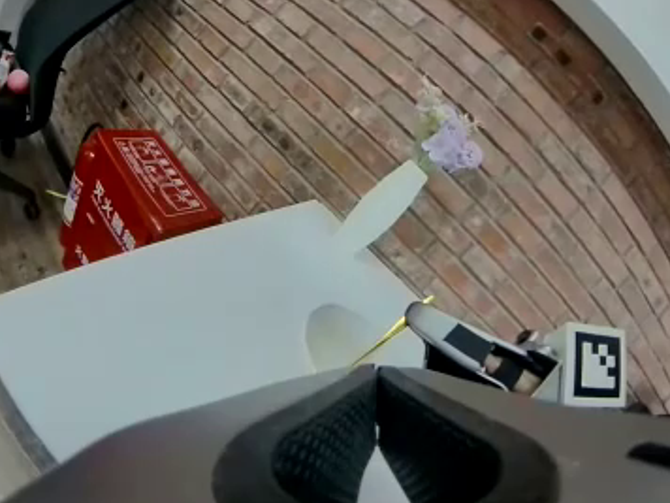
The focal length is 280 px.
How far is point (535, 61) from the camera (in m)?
0.534
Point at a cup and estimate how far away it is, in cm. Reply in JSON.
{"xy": [330, 336], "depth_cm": 21.6}
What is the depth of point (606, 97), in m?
0.518
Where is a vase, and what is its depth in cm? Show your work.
Pixel: (382, 204)
Endpoints: (342, 245), (420, 167)
Apparent size = √((420 - 342)² + (245 - 167)²) = 110 px
Real size ≈ 20.8 cm
Depth = focal length · real size / apparent size = 280 · 20.8 / 110 = 52.9 cm
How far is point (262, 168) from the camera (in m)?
0.682
